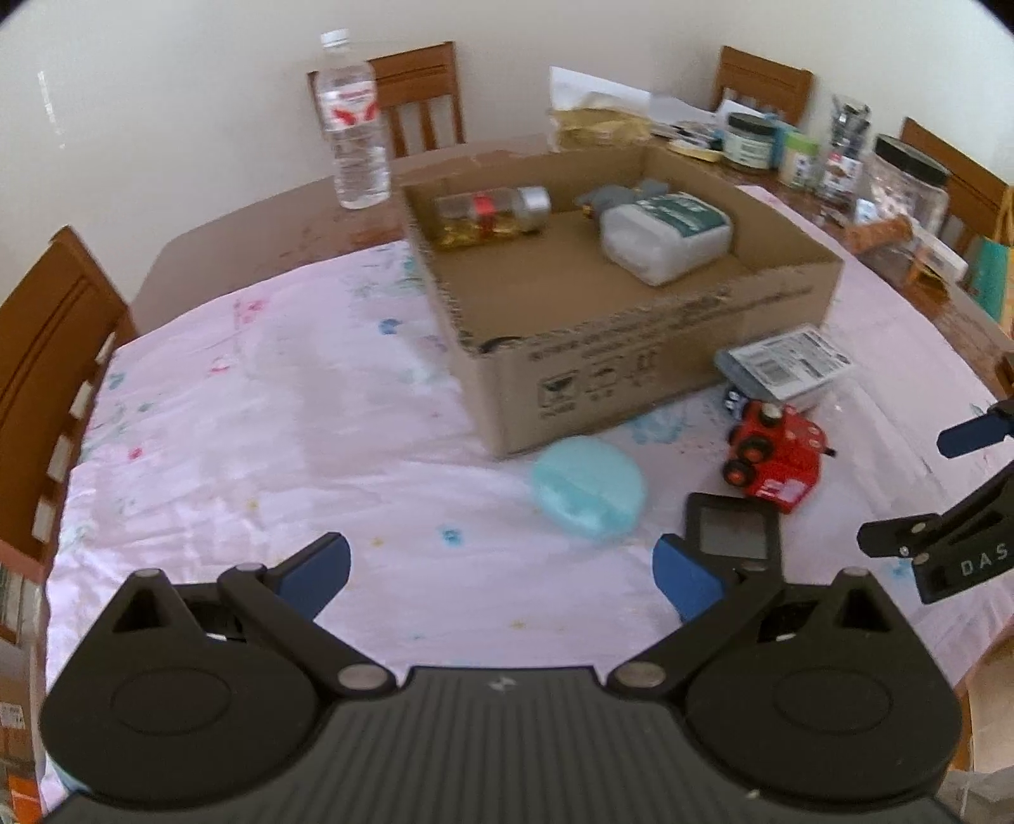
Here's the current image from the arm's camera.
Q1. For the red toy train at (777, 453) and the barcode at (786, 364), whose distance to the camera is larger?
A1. The barcode

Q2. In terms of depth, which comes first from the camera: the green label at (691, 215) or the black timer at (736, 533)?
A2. The black timer

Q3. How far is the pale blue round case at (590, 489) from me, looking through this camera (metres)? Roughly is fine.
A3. Approx. 0.21 m

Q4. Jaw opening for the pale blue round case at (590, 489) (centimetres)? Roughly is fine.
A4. Approx. 6 cm

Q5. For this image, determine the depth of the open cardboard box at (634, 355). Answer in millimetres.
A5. Approx. 223 mm

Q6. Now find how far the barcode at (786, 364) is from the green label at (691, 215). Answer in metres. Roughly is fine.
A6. Approx. 0.14 m

